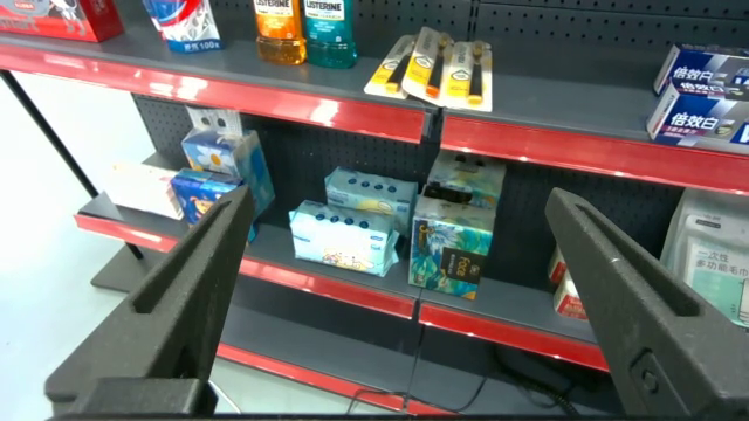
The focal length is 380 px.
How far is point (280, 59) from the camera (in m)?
0.56
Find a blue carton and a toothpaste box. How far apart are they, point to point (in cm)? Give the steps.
Blue carton: at (199, 186), depth ≈ 74.9 cm
Toothpaste box: at (700, 115), depth ≈ 39.2 cm
Offset in the image plane ≈ 68.6 cm
Depth offset = 74.9 - 39.2 = 35.7 cm
Straight-line distance = sqrt(offset in the image plane^2 + depth offset^2) = sqrt(68.6^2 + 35.7^2) = 77.3 cm
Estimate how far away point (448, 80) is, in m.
0.53
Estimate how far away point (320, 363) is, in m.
1.01
